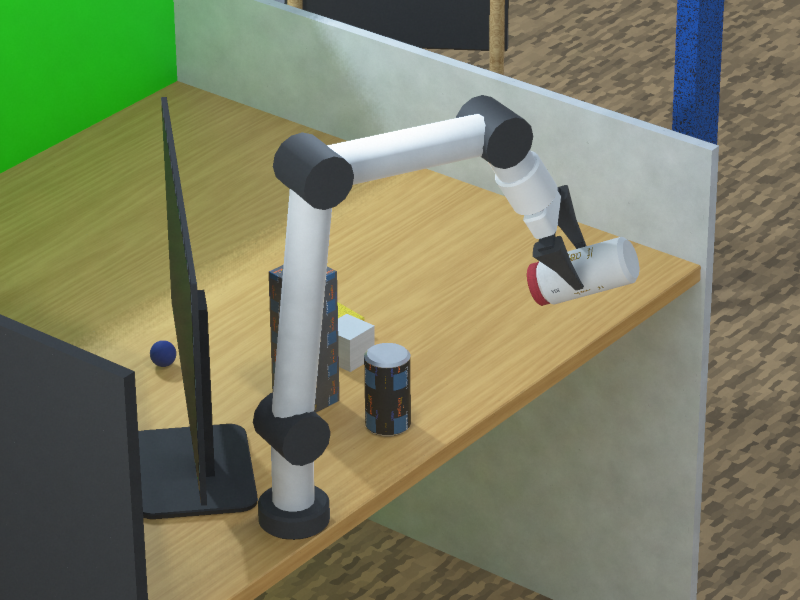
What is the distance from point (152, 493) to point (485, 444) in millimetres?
1153

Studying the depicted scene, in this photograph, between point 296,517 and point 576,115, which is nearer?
point 296,517

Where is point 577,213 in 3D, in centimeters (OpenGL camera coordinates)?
(28.6, 13.9, -497.9)

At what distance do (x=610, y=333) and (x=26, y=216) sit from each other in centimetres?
99.9

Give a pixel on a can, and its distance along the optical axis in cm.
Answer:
(387, 389), 438.6 cm

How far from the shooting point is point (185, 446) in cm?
439.3

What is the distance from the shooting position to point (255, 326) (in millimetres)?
4704

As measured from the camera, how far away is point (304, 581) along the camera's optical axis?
5.43 m

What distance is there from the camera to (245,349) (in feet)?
15.24

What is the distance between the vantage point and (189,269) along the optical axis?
3921 mm

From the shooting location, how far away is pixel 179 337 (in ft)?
14.19

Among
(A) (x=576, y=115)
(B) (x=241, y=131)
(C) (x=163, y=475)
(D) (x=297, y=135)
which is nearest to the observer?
(D) (x=297, y=135)

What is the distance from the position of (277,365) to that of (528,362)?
60.7 cm

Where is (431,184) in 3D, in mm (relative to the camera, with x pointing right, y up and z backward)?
(52, 191, -5102)

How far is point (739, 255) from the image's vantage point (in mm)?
6445

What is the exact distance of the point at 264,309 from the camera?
4.75 meters

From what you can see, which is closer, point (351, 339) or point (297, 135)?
point (297, 135)

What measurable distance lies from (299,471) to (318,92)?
3.992 feet

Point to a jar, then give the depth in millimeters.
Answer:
(590, 270), 4294 millimeters
